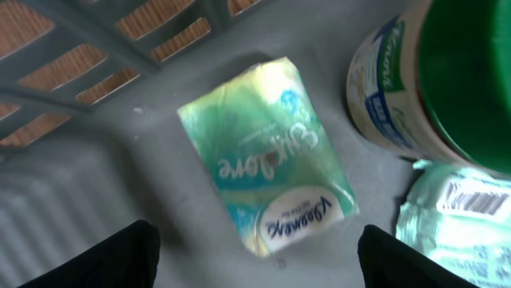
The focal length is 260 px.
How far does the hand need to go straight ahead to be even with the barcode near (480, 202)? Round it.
The barcode near (480, 202) lies ahead of the gripper tips, along the gripper axis, by 2cm.
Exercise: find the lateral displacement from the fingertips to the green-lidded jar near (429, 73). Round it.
The left/right gap between the gripper fingers and the green-lidded jar near (429, 73) measures 4cm to the right.
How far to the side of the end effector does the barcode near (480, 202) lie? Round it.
The arm's lateral step to align the jaws with the barcode near (480, 202) is 10cm to the right.
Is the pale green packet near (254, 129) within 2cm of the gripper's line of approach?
No
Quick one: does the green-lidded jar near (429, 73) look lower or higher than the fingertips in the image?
In the image, the green-lidded jar near (429, 73) appears higher than the fingertips.
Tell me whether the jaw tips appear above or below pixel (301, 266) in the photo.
In the photo, the jaw tips are above pixel (301, 266).
